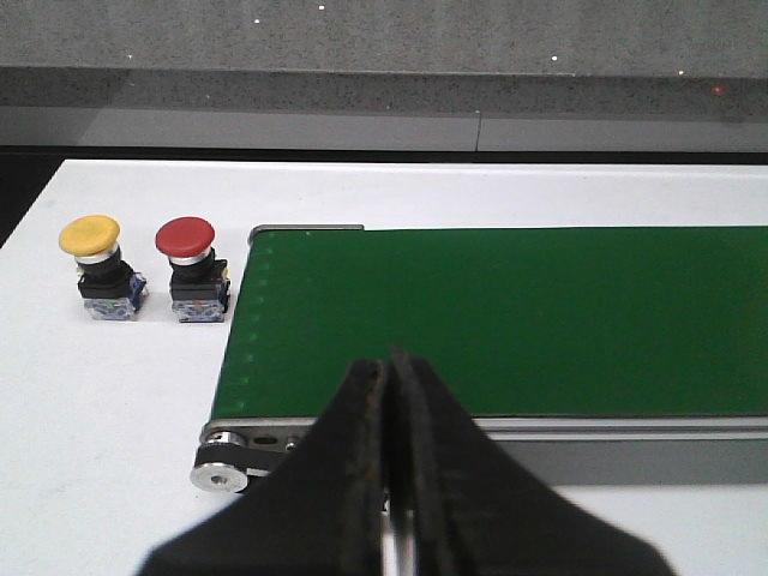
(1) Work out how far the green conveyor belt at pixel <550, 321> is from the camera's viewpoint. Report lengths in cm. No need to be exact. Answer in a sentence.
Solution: In this image, the depth of the green conveyor belt at pixel <550, 321> is roughly 35 centimetres.
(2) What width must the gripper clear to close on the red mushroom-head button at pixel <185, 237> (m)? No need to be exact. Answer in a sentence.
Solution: The estimated width of the red mushroom-head button at pixel <185, 237> is 0.04 metres.
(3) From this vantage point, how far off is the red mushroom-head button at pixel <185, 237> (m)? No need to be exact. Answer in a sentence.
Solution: The camera is separated from the red mushroom-head button at pixel <185, 237> by 0.39 metres.
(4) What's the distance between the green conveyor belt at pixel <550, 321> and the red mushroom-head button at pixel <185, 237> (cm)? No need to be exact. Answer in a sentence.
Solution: The distance of the green conveyor belt at pixel <550, 321> from the red mushroom-head button at pixel <185, 237> is about 24 centimetres.
